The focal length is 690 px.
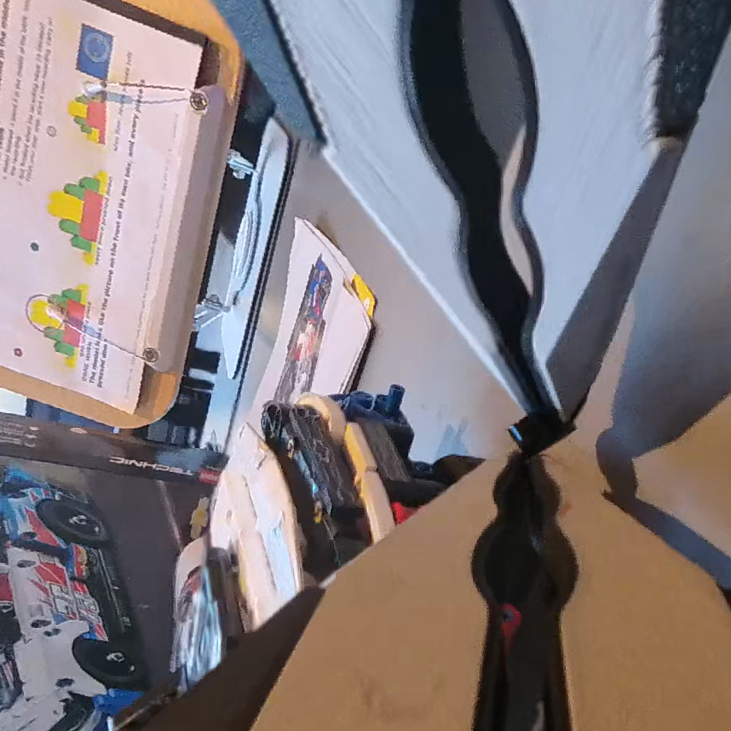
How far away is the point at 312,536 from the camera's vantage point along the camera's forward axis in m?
0.164

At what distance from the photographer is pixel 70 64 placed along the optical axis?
63.4 cm

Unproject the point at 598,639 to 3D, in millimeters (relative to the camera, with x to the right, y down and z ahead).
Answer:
(28, 34, 77)

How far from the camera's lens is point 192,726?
7.5 centimetres

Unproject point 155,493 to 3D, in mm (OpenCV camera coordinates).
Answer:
(-163, 111, 601)

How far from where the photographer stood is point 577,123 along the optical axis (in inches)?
4.08

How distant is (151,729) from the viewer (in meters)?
0.075

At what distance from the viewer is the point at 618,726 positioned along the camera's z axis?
64 millimetres

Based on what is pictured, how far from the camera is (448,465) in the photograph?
0.190 m

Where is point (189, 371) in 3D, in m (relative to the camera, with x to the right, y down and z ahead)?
(-0.196, 0.022, 0.905)

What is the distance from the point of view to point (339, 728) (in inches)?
2.80

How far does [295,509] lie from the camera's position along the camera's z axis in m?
0.169
